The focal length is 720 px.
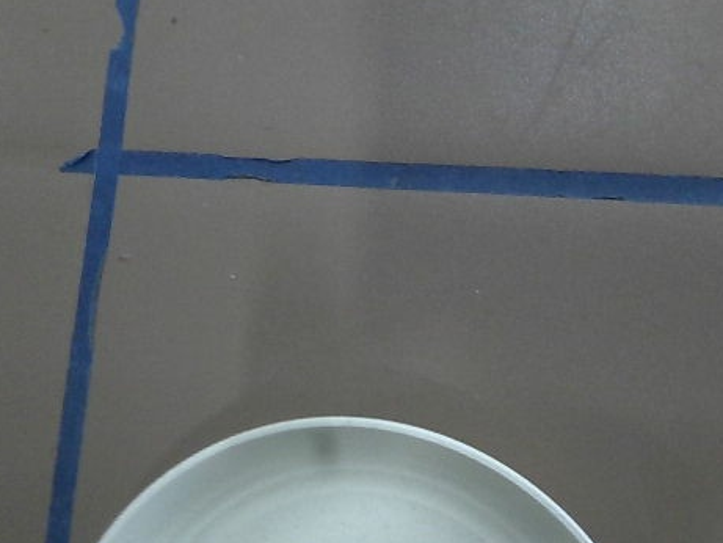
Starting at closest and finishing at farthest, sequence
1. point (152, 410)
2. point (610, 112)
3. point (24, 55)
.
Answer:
point (610, 112), point (152, 410), point (24, 55)

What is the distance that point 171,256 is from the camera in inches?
11.13

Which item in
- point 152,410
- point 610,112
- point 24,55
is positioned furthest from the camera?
point 24,55

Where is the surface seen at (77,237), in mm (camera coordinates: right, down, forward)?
(-110, -13, 291)

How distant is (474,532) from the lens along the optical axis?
0.24m

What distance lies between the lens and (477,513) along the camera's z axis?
24.1 centimetres

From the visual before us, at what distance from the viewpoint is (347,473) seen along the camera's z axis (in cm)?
25.2

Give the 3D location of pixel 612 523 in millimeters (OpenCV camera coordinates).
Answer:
(86, 87, 241)

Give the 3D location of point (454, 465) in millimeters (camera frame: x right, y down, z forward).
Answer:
(31, 65, 240)

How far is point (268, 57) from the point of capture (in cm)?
28.4

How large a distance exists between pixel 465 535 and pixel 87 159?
0.20 m

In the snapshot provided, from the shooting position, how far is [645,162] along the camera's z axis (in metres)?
0.25

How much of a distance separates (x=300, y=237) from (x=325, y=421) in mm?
70

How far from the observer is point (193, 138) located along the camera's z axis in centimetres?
28.6

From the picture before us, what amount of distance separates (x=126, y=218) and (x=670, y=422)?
214mm

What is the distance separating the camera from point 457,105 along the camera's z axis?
0.876 feet

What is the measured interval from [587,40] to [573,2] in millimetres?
15

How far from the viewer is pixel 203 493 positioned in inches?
9.98

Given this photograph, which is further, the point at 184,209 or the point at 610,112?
the point at 184,209

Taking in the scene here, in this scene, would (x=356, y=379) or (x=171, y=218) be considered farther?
(x=171, y=218)

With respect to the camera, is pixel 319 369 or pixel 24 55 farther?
pixel 24 55

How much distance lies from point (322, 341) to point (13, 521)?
139 mm

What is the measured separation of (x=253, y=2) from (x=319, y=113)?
2.04 inches
